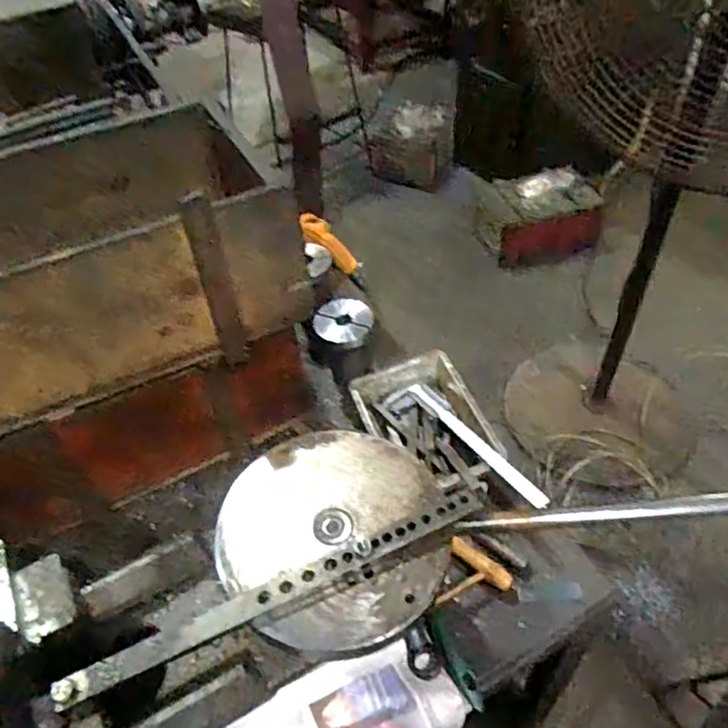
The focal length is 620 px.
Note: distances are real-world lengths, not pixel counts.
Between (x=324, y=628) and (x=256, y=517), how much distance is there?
111 mm

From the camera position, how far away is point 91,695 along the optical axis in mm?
426

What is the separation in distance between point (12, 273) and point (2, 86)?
80.3 centimetres

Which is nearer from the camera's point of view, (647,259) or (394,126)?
(647,259)

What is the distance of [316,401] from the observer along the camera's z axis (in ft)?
2.599

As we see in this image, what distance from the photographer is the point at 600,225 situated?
2.028 m

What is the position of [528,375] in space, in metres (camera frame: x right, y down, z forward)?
(0.441, 0.031, 1.651)

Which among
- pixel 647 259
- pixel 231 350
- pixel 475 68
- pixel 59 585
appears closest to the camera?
pixel 59 585

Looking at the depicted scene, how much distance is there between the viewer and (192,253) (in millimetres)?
520

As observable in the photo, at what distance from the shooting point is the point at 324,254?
2.712ft

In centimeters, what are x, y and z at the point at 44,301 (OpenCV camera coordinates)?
(-25.9, -5.1, 50.1)

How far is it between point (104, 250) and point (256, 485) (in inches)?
9.04

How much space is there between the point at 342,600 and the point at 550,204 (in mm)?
1876

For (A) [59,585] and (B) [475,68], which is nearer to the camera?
(A) [59,585]

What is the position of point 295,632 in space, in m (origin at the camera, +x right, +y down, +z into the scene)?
(-0.050, 0.195, 0.449)

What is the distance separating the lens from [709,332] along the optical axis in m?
1.714

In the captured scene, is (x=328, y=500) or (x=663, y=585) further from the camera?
(x=663, y=585)

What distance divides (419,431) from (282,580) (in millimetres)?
283

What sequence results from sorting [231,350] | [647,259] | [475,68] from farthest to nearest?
[475,68]
[647,259]
[231,350]

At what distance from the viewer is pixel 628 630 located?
1233 millimetres

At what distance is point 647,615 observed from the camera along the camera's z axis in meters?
1.274

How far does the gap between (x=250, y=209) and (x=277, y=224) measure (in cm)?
3.4

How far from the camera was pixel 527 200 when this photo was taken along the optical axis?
2.098 meters
